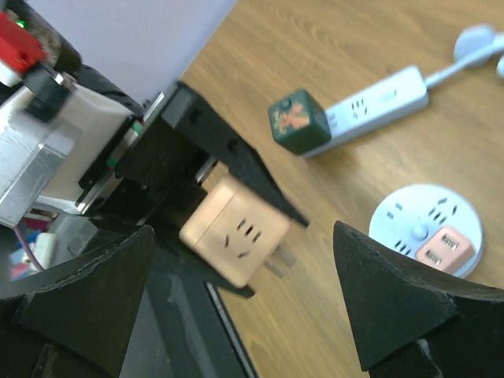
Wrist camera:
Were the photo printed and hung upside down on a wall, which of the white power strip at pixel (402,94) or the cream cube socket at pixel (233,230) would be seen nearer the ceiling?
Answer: the cream cube socket
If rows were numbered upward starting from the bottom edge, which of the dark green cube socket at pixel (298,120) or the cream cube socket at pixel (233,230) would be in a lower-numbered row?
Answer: the cream cube socket
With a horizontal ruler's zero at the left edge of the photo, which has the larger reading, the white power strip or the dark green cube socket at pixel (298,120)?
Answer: the white power strip
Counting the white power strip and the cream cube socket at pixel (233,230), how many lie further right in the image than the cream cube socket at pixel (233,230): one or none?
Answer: one
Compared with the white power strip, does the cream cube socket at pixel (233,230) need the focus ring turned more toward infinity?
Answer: no
